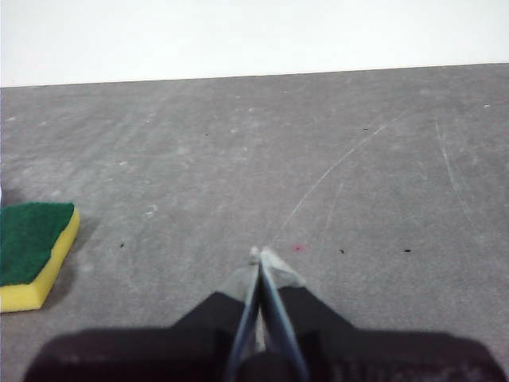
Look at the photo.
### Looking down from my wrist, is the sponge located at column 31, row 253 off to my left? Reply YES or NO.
YES.

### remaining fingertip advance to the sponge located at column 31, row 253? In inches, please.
5.0 inches.

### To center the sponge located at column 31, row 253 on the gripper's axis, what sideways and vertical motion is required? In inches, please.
7.0 inches to the left, 2.9 inches down.

